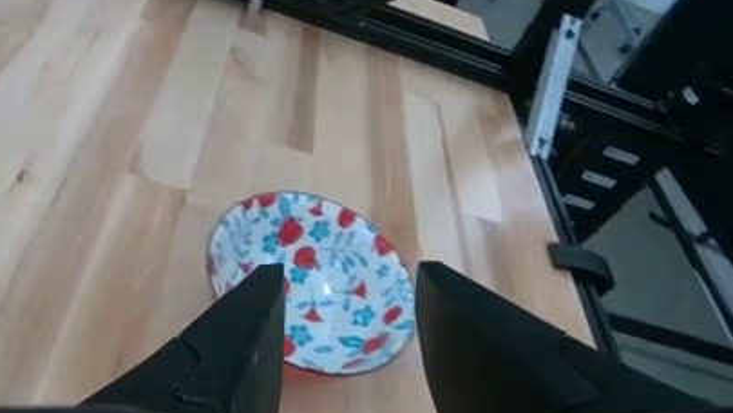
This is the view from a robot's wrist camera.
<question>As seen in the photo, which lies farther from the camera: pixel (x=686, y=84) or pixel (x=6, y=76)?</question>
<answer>Pixel (x=686, y=84) sits farther back.</answer>
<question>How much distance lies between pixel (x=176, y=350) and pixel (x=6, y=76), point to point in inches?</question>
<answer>Roughly 16.5 inches.</answer>
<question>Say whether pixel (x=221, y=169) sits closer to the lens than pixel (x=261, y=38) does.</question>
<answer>yes</answer>
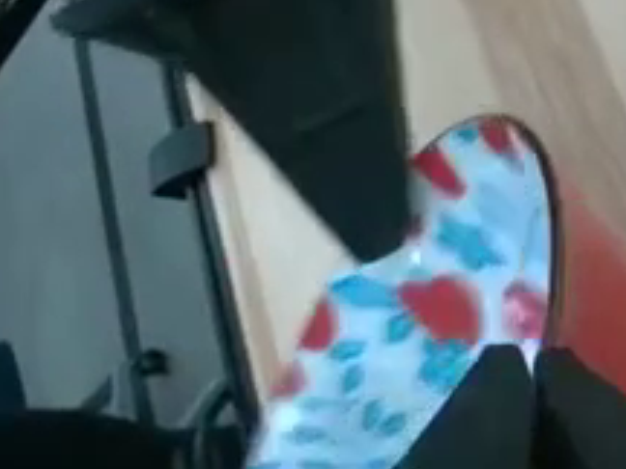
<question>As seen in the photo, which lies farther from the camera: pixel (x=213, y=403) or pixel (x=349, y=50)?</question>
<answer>Pixel (x=213, y=403) sits farther back.</answer>
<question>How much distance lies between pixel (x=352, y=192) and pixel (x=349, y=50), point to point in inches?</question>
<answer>Roughly 1.1 inches.</answer>
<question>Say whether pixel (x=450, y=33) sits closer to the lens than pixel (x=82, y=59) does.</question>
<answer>yes</answer>
